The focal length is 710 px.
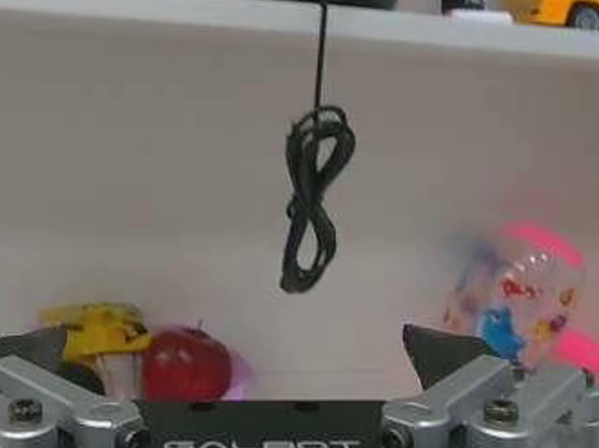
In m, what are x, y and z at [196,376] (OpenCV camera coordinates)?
(-0.082, 0.120, 0.565)

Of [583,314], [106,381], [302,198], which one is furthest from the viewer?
[583,314]

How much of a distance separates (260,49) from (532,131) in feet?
0.977

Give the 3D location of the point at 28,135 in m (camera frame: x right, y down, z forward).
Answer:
(-0.248, -0.081, 0.623)

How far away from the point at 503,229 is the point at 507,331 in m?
0.122

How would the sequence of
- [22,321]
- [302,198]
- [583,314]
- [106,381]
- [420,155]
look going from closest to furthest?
[302,198], [106,381], [22,321], [420,155], [583,314]

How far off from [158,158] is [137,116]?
4.5 centimetres

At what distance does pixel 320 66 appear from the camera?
432mm

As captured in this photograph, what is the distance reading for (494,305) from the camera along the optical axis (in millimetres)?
700

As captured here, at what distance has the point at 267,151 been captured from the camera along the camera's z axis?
69.1cm

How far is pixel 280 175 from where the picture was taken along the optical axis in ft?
2.294

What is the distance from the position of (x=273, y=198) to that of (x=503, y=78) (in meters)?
0.262

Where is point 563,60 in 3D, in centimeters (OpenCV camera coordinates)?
(18.7, -11.8, 53.1)

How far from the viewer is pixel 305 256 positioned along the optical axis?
0.723m

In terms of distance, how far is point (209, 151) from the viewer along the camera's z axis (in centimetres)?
67.5

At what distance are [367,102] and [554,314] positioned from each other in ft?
0.855

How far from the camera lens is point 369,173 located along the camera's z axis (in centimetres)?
72.5

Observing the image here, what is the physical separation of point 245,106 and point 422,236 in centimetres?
23.0

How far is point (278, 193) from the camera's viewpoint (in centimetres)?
70.3

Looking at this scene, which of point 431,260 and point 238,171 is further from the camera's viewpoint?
point 431,260

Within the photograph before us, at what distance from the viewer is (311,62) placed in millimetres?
682

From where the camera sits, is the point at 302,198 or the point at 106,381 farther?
the point at 106,381

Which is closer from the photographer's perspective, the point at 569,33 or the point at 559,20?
the point at 569,33
